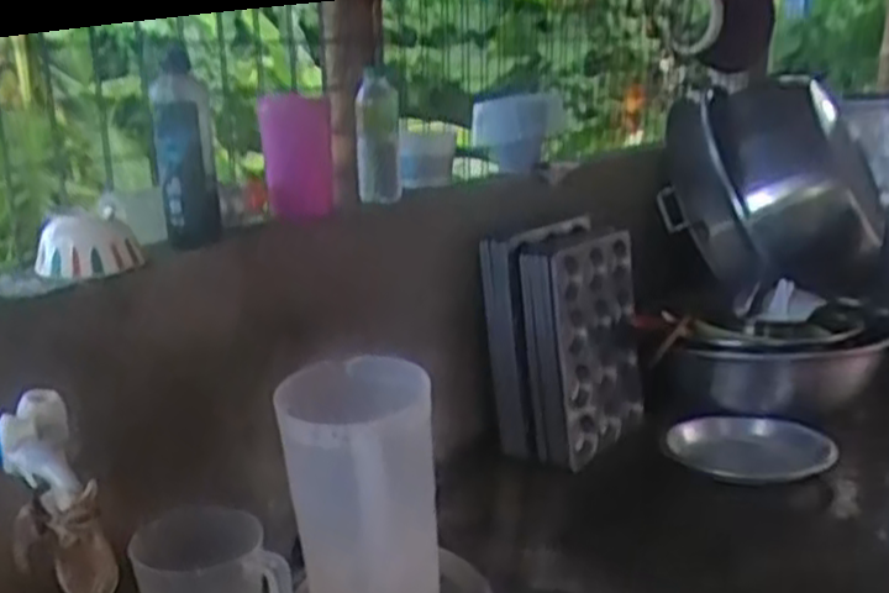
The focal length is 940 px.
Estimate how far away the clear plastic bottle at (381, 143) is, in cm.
123.9
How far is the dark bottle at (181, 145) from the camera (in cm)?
95.8
